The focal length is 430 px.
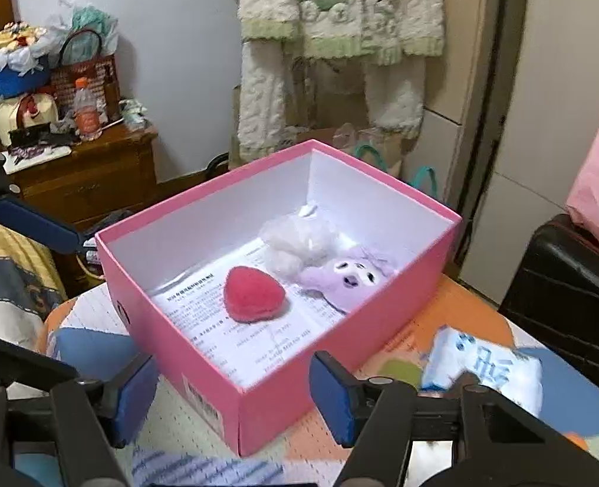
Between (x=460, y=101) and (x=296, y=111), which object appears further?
(x=296, y=111)

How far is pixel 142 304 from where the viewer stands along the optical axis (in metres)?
0.312

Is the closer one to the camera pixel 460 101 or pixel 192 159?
pixel 460 101

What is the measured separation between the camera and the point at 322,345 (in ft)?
0.976

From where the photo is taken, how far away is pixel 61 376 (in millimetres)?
156

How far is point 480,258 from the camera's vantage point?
1216 millimetres

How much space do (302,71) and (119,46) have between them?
0.650 meters

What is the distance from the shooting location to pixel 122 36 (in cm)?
125.7

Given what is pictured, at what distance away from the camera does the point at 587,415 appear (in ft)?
1.190

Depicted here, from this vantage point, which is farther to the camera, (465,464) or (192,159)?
(192,159)

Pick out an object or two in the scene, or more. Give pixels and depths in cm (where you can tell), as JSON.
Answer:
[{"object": "purple plush", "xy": [347, 277], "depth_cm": 43.9}, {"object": "pink box", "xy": [285, 404], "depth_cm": 31.1}, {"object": "red heart plush", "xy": [254, 295], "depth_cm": 41.6}, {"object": "wooden nightstand", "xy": [96, 173], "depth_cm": 108.9}, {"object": "fluffy robe", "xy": [344, 2], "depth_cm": 90.0}, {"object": "tissue packet", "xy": [481, 365]}]

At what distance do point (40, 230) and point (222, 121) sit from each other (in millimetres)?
1544

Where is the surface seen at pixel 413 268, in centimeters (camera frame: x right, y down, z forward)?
(9.7, 2.0, 36.5)

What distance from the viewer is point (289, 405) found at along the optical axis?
1.036 ft

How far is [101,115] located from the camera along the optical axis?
43.33 inches

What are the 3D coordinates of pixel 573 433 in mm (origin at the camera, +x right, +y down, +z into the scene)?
(282, 179, 346)

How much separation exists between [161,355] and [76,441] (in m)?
0.288

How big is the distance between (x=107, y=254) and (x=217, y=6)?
1.358 meters
